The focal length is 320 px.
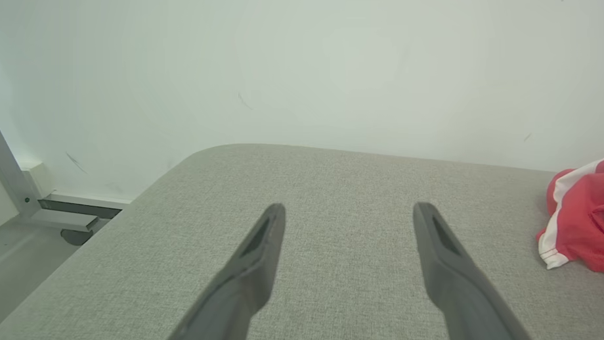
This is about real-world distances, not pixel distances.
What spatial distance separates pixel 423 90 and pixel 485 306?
607 mm

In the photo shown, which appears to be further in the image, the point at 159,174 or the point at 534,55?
the point at 159,174

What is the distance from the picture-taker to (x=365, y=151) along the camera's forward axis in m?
0.69

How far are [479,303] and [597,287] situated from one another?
0.973 ft

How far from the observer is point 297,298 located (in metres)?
0.27

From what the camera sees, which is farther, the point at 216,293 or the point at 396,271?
the point at 396,271

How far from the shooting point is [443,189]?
0.40 m

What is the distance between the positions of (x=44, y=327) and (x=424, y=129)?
0.63 m

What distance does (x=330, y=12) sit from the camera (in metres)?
0.60

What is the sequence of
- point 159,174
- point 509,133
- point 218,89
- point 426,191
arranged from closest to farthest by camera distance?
1. point 426,191
2. point 509,133
3. point 218,89
4. point 159,174

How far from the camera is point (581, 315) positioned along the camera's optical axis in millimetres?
223

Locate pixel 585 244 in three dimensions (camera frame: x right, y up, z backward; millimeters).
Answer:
(267, -69, -260)

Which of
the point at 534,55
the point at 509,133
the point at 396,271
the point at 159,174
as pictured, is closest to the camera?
the point at 396,271

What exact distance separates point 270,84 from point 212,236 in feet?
1.36

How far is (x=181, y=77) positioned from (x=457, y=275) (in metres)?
0.74

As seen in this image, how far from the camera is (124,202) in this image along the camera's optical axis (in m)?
0.90

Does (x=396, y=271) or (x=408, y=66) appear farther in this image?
(x=408, y=66)

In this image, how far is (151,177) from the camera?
85.1 cm

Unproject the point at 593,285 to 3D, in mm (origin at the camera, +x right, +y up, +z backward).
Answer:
(264, -103, -245)

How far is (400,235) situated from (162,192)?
0.31 meters

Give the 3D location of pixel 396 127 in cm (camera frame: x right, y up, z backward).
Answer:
(19.6, 8.7, -65.3)

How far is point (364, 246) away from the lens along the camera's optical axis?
12.12 inches

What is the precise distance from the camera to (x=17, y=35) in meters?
0.77
